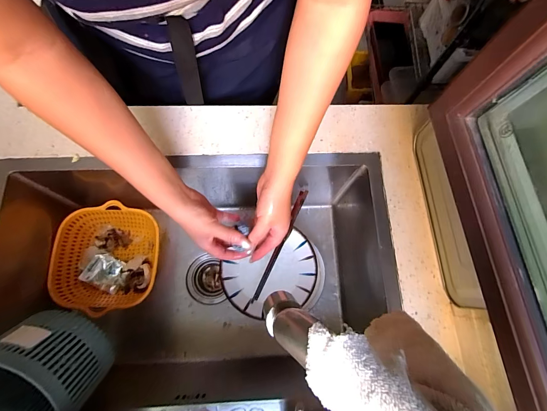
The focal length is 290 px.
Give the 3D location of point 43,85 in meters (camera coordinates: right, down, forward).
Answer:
(-0.248, -0.129, 0.311)

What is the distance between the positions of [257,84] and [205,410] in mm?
566

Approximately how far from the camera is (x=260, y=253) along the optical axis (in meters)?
0.515

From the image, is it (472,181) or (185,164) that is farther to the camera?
(185,164)

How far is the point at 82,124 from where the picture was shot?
13.44 inches

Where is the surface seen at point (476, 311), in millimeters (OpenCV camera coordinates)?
(281, 147, 400)

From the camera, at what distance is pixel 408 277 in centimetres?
45.7

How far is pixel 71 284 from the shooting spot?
58.6cm

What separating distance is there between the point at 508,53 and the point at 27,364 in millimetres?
573

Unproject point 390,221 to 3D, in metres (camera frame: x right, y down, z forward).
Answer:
(0.195, 0.026, 0.482)

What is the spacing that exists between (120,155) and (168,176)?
0.224 ft

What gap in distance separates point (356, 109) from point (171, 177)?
0.352 meters

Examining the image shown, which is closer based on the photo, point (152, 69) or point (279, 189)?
point (279, 189)

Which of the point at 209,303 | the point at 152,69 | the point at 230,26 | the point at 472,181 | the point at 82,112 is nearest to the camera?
the point at 472,181

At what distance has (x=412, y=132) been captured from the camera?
0.524 meters

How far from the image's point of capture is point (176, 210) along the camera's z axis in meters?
0.422

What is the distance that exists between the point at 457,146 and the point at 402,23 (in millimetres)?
979

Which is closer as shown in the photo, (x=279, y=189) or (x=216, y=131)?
(x=279, y=189)

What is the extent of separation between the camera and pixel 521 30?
20.6 cm

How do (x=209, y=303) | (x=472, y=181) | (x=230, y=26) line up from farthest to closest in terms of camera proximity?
(x=209, y=303) > (x=230, y=26) > (x=472, y=181)

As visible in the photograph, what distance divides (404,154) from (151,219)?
1.654 ft

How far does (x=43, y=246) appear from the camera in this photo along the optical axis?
0.655m

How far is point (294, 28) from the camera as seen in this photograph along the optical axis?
36.9 cm
